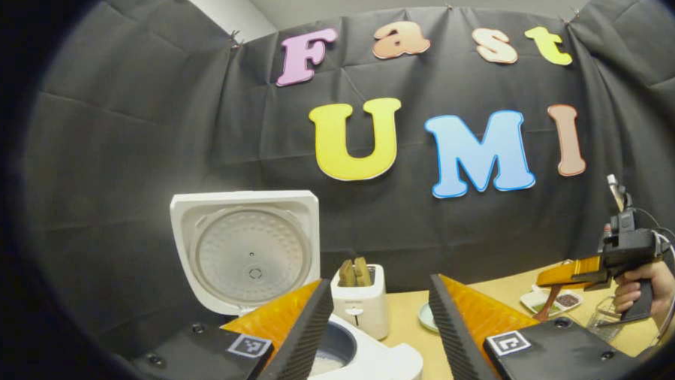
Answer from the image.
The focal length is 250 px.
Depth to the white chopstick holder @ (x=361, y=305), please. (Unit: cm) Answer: About 49 cm
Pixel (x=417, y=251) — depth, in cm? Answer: About 78 cm
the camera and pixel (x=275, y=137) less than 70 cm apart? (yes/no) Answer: No
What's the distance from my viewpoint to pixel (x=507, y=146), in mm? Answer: About 668 mm
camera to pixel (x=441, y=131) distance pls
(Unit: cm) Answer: About 74 cm
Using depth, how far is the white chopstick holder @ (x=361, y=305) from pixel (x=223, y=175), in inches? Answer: About 33 in
